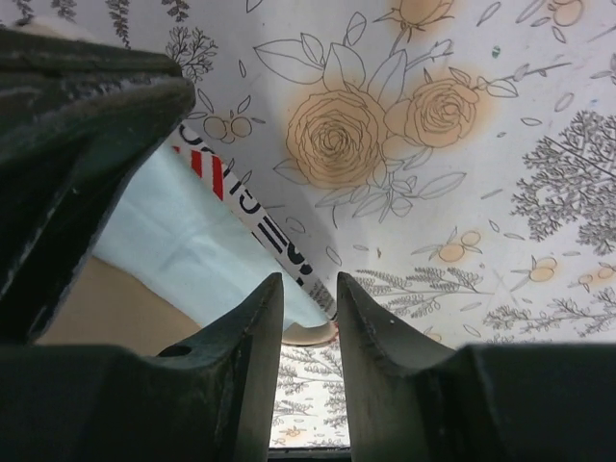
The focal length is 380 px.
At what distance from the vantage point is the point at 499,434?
2.9 cm

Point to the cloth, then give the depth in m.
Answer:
(183, 241), 0.174 m

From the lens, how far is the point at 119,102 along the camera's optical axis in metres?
0.08

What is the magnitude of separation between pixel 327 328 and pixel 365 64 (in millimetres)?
132

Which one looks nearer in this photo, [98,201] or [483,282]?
[98,201]

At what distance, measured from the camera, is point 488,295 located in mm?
192

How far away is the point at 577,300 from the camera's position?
19.2 centimetres

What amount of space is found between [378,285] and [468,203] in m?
0.06

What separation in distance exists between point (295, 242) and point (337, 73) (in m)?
0.08

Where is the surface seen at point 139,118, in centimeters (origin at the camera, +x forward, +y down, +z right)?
(8.6, -2.7, -4.0)

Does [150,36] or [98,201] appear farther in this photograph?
[150,36]

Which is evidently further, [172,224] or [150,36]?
[172,224]

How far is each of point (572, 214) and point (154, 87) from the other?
0.17 metres

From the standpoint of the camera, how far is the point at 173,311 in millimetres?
202

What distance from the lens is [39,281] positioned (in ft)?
0.29

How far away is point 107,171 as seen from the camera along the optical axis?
0.09 meters

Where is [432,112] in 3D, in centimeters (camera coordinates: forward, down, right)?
(14.3, -4.7, 4.6)

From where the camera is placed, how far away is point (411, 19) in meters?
0.13
